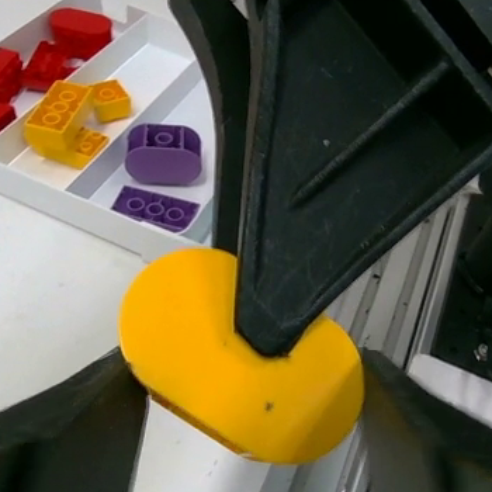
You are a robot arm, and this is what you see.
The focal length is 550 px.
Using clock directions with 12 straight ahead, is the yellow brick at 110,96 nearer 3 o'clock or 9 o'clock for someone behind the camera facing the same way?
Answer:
9 o'clock
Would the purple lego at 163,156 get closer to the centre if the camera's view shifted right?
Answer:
no
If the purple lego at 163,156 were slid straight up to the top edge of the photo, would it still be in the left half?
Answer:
yes
